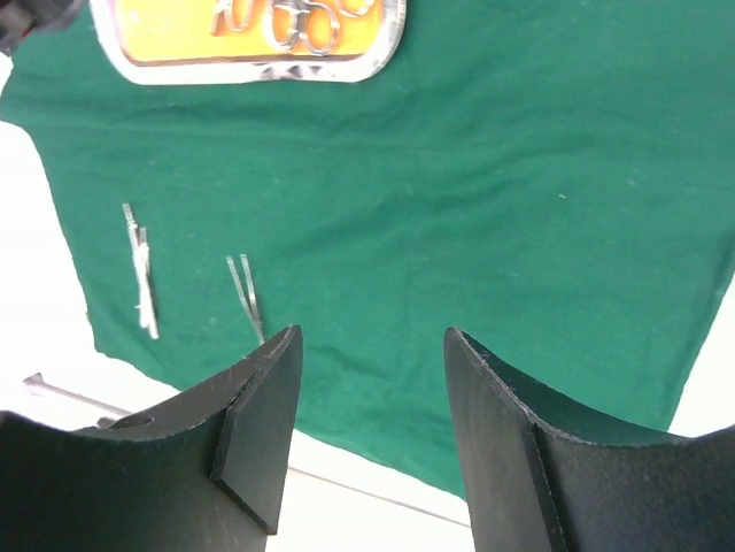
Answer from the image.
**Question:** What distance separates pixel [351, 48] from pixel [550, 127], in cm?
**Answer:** 12.7

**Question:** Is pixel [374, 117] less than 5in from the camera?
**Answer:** No

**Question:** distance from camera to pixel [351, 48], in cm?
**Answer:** 27.3

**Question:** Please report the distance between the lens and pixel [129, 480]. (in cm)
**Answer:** 5.0

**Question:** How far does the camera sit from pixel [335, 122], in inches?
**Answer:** 11.9

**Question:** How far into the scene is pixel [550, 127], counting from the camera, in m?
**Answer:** 0.247

